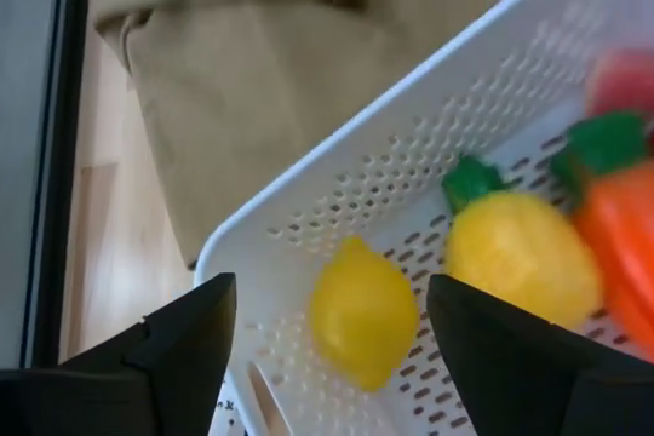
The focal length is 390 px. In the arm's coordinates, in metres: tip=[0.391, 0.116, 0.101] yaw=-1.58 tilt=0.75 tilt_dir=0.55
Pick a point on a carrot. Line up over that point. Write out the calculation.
Carrot: at (634, 230)
Spot straight below the gripper: (388, 302)
Error right in the image ≈ 0.084 m
Error up in the image ≈ 0.020 m
Image right, in the arm's axes = (cos(yaw), sin(yaw)) = (cos(-1.58), sin(-1.58)) = (-0.009, -1.000)
Image up, in the arm's axes = (-sin(yaw), cos(yaw)) = (1.000, -0.009)
Move = error right × image right + error up × image up = 0.084 × (-0.009, -1.000) + 0.020 × (1.000, -0.009) = (0.019, -0.084) m
New position = tip + move = (0.391, 0.116) + (0.019, -0.084) = (0.410, 0.032) m
Length of the move = √(0.019² + (-0.084)²) = 0.086 m
Lined up already (within 0.02 m)? 0.086 ≥ 0.02, so no
